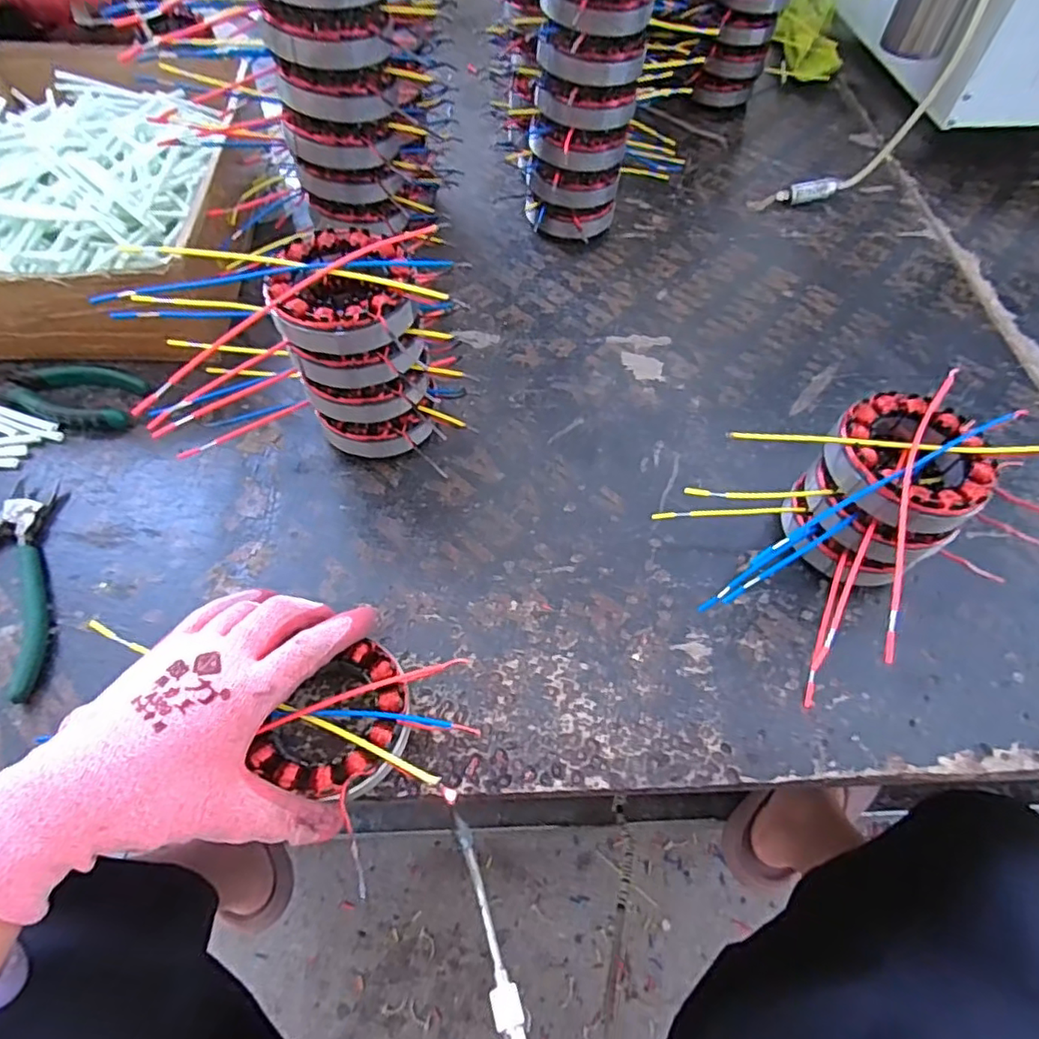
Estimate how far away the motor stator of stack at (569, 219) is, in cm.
59.7
